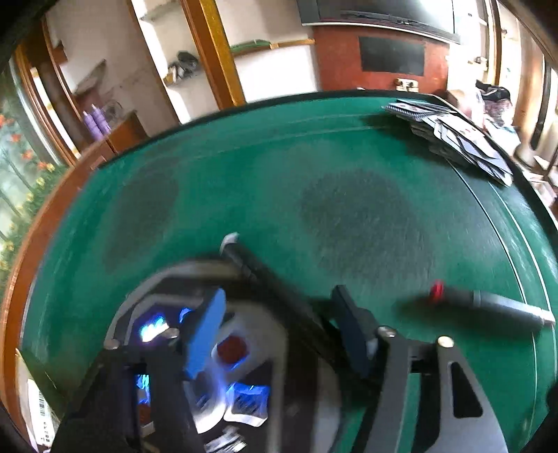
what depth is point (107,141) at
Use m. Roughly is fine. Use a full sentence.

The distance between the lens and point (107,141) is 0.87 m.

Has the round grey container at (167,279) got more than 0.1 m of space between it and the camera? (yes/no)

Yes

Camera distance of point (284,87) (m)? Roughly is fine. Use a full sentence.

In this image, the depth of point (284,87) is roughly 1.11 m.

